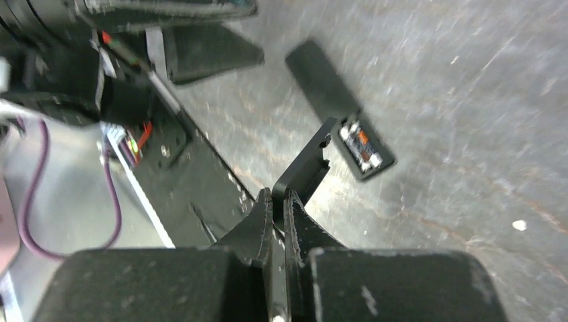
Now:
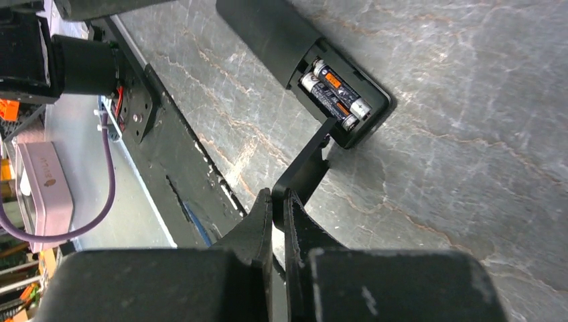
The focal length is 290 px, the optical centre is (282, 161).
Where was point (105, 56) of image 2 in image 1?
[142, 96]
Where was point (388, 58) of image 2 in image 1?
[403, 120]
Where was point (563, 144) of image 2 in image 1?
[502, 170]
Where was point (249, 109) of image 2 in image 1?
[290, 149]
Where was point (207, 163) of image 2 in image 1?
[241, 192]
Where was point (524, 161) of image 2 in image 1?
[484, 179]
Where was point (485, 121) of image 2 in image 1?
[463, 157]
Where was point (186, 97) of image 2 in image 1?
[224, 138]
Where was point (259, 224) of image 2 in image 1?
on the gripper
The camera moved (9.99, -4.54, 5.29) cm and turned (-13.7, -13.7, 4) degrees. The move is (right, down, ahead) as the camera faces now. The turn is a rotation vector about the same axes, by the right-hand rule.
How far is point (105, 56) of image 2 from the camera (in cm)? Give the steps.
Match in image 1: (142, 96)
Lens distortion: small
Corrected for the turn = (142, 96) rotated by (13.7, 13.7, -4) degrees = (206, 34)
Parallax in x = 206 - 105 = 101 px
Pixels from centre = 206 - 282 = -76 px
Depth = (focal length · move right - pixels from centre · move ahead) / parallax = (290 · 9.99 - (-76) · 5.29) / 101 = (2897.1 - (-402.04)) / 101 = 3299.14 / 101 = 32.7 cm
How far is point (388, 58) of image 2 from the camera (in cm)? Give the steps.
Match in image 1: (403, 120)
Lens distortion: small
Corrected for the turn = (403, 120) rotated by (13.7, 13.7, -4) degrees = (503, 19)
Parallax in x = 503 - 388 = 115 px
Pixels from centre = 503 - 282 = 221 px
Depth = (focal length · move right - pixels from centre · move ahead) / parallax = (290 · 9.99 - 221 · 5.29) / 115 = (2897.1 - 1169.09) / 115 = 1728.01 / 115 = 15.0 cm
